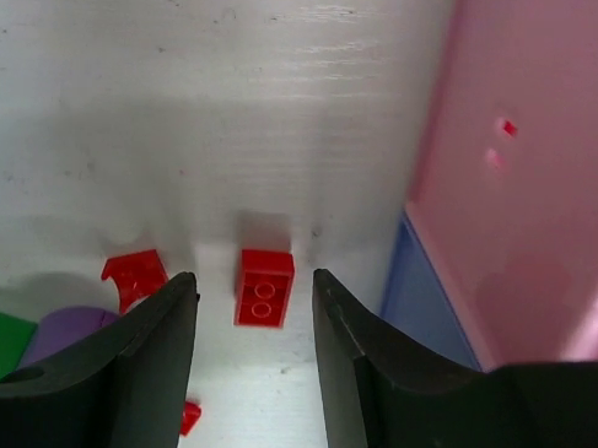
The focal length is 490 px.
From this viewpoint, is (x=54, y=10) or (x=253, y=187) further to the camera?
(x=253, y=187)

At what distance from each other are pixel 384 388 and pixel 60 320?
12.8cm

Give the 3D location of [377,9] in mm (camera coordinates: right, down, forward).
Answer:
(19, -51, 115)

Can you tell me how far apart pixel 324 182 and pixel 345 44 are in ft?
0.127

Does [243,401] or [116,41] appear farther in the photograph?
[243,401]

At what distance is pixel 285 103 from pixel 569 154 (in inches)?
2.75

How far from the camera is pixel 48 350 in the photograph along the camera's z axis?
0.477 ft

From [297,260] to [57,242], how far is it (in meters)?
0.074

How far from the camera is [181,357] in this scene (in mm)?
115

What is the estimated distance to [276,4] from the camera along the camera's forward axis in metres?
0.112

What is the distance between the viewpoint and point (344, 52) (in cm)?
12.0

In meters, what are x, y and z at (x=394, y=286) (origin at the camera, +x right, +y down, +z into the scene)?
(0.031, 0.020, 0.160)

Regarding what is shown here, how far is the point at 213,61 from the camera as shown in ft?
0.387

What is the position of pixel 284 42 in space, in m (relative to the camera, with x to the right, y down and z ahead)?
(-0.004, -0.044, 0.117)

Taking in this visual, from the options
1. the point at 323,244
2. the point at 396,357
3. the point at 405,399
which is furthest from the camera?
the point at 323,244

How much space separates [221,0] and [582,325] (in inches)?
3.81

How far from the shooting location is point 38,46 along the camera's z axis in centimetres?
11.1

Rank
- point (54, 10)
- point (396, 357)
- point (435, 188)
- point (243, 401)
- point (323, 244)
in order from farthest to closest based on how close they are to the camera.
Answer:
point (243, 401) > point (323, 244) > point (435, 188) > point (54, 10) > point (396, 357)

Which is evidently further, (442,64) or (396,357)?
(442,64)

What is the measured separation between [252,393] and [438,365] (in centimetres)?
12.9

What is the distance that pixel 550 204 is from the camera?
0.267 ft

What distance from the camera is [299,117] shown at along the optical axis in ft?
0.422

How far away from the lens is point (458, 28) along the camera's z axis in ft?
0.381
